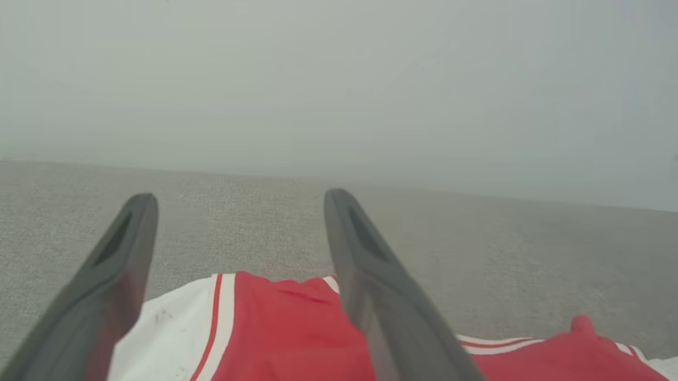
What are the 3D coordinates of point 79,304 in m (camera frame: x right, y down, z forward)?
(-0.044, 0.020, 0.066)

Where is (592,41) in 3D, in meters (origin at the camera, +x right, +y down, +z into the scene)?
(0.353, -0.211, 0.653)

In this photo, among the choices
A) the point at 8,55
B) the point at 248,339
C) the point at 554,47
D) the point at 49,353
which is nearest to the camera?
the point at 49,353

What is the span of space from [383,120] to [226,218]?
342mm

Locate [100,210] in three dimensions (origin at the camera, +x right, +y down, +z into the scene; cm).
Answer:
(-21.8, 1.9, 35.9)

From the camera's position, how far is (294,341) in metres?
0.261

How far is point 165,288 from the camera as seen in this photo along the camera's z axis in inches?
11.42

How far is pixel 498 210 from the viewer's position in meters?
0.501

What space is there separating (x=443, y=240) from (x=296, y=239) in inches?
5.55

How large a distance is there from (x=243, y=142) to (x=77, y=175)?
0.260 metres

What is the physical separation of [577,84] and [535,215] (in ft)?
0.946

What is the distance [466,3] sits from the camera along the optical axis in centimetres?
58.9

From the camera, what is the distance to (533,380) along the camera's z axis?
0.789 feet

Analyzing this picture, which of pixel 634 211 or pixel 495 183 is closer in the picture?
pixel 634 211

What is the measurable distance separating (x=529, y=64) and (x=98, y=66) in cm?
60.9

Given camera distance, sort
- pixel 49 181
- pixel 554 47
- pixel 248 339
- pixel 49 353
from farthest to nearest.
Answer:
pixel 554 47
pixel 49 181
pixel 248 339
pixel 49 353

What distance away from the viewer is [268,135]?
62.9 cm

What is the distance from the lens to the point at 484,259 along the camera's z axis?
16.03 inches

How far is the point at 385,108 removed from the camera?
2.107ft

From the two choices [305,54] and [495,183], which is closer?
[305,54]

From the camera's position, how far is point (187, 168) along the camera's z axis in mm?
629

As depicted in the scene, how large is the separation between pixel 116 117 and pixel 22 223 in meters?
0.291

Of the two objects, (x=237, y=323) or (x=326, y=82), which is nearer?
(x=237, y=323)
